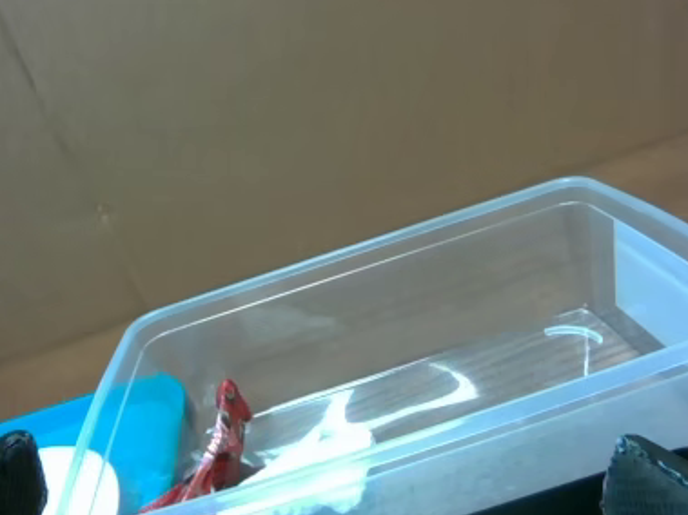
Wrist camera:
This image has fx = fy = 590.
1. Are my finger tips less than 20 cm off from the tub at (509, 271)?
no
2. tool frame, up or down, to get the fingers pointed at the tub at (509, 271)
down
